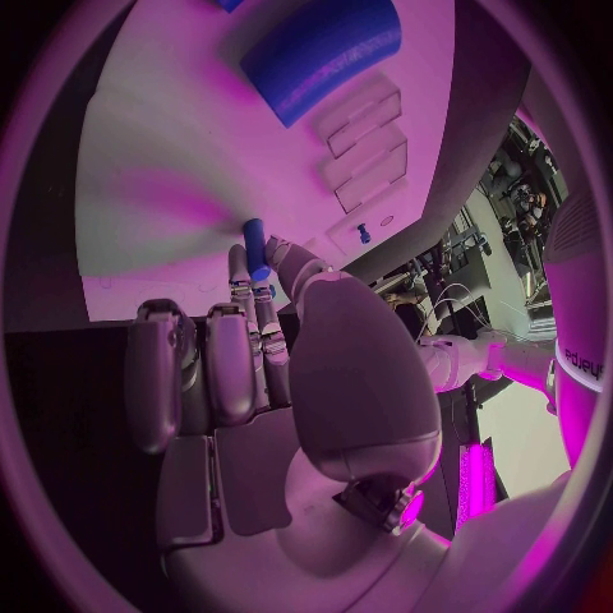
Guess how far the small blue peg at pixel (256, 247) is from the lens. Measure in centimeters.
Approximately 12.6 centimetres.
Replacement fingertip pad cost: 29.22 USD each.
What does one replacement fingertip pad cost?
29.22 USD
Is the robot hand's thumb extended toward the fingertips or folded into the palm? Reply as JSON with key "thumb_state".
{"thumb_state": "extended"}
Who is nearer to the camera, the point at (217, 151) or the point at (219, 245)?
The point at (217, 151).
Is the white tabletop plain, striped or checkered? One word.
Plain
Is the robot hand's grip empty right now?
No, it has a small blue cylinder between its fingertips.
